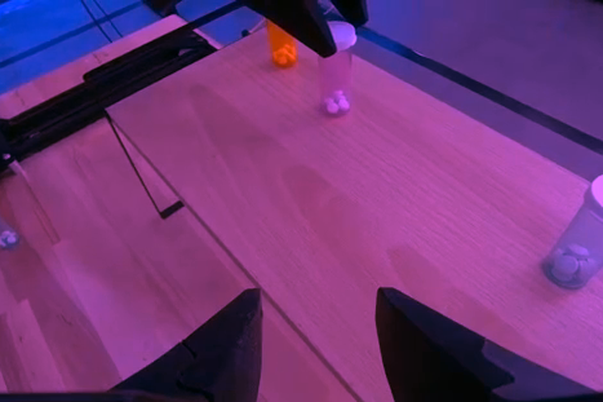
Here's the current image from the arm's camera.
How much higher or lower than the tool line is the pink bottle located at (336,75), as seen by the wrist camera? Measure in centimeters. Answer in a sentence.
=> It's 5.8 centimetres up.
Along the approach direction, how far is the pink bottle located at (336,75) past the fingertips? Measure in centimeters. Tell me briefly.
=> 22.8 centimetres more.
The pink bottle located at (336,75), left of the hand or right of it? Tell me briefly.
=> Right for the pink bottle located at (336,75).
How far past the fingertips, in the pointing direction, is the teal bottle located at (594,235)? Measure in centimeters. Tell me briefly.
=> About 7.9 centimetres.
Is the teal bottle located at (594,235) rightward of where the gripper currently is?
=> yep
